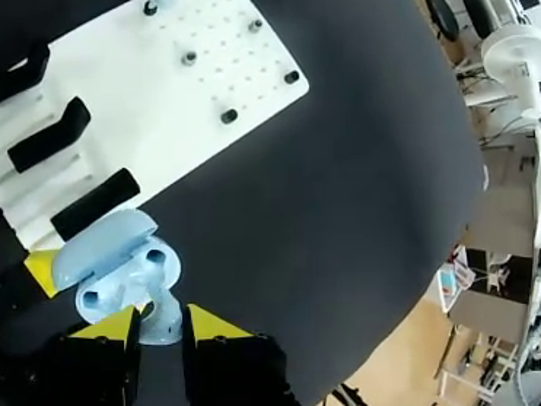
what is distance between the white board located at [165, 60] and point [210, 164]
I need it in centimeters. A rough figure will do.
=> 10 cm.
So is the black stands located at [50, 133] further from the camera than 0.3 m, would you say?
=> No.
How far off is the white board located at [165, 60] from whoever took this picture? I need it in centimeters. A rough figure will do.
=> 23 cm.
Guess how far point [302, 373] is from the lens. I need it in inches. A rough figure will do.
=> 13 in.
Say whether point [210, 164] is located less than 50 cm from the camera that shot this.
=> Yes.
